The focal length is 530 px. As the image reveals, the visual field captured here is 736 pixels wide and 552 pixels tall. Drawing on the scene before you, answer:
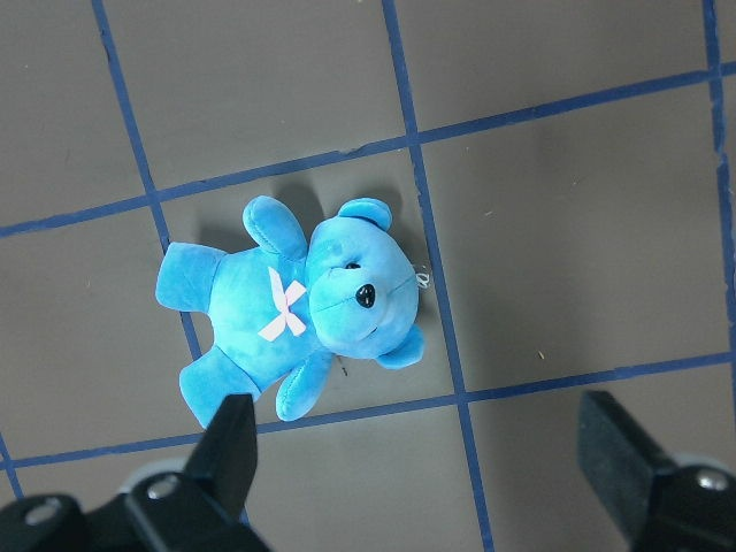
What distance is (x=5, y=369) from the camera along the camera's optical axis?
0.52 meters

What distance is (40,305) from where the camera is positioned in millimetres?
507

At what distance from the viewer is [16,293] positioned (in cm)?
50.7

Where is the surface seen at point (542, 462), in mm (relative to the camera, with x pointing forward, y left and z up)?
(480, -153, -170)

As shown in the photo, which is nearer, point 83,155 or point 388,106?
point 388,106

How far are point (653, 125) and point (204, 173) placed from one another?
38.2cm

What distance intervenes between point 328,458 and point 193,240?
9.31 inches

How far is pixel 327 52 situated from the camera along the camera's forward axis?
0.44 m

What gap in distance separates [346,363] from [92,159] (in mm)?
295

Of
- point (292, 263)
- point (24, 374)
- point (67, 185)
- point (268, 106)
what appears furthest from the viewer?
point (24, 374)

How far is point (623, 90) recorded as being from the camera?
16.87 inches

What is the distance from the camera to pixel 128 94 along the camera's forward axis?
1.533 ft

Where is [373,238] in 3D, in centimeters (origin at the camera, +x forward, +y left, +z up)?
(41.6, 0.0, 2.9)

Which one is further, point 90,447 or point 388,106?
point 90,447

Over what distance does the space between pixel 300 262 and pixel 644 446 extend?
337 millimetres

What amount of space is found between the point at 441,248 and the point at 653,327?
0.19 meters

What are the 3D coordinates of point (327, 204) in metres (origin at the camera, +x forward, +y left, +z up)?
(0.463, 0.040, 0.062)

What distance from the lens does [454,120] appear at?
44.3 cm

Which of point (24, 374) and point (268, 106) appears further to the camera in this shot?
point (24, 374)

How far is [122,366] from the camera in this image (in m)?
0.51

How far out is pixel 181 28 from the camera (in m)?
0.45

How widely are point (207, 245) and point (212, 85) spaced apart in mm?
139

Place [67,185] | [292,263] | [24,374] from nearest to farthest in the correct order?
1. [292,263]
2. [67,185]
3. [24,374]
